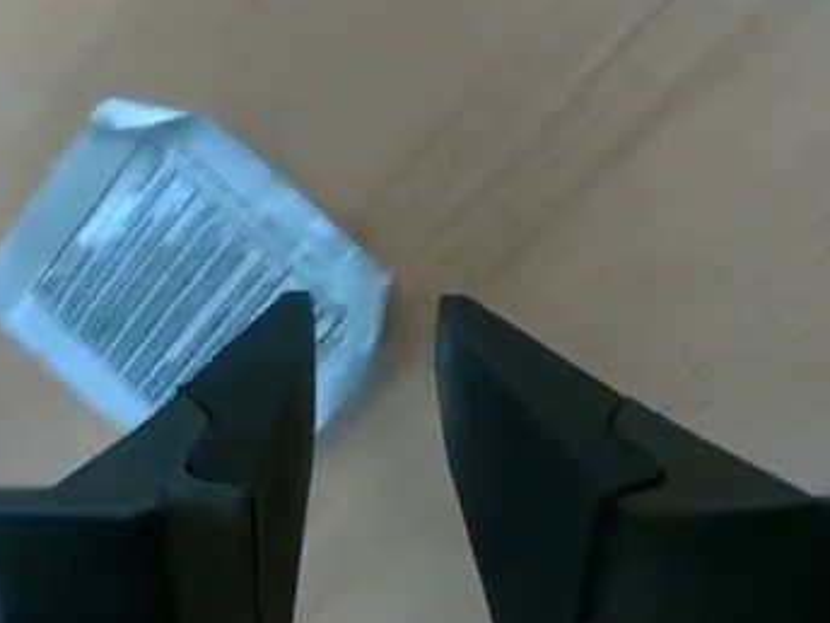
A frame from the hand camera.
Is the white printed packet at (167, 235) within 16mm of the gripper's line of approach?

no

